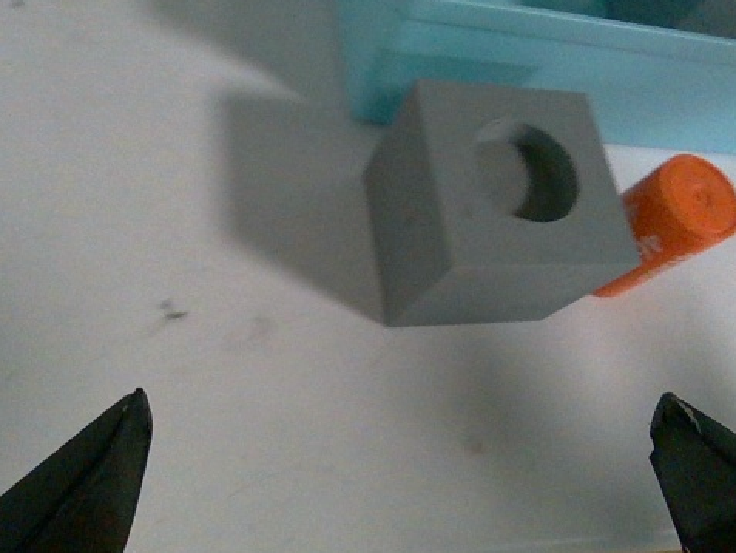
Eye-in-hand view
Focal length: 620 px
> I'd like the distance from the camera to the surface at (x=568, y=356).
The camera is 333 mm from the surface at (x=568, y=356).
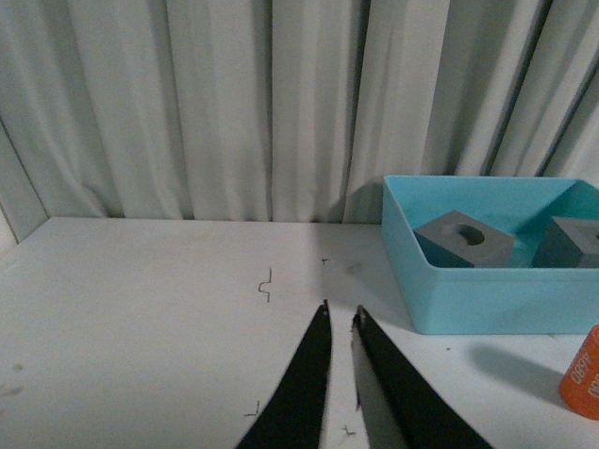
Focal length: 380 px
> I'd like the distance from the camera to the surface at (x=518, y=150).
The camera is 563 mm from the surface at (x=518, y=150).
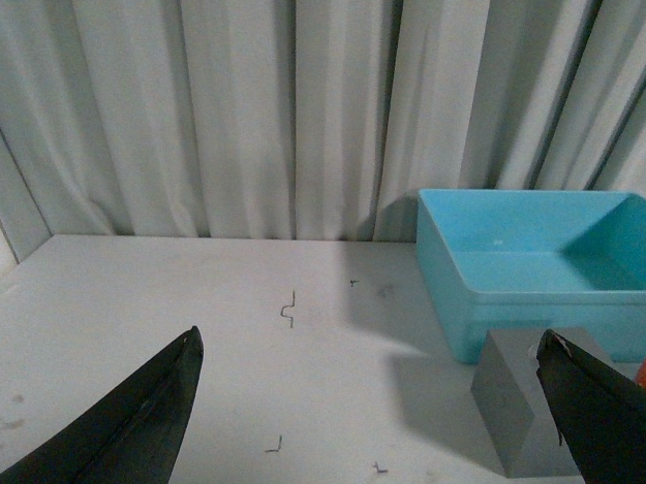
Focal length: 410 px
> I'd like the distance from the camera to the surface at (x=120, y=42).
The camera is 486 mm from the surface at (x=120, y=42).
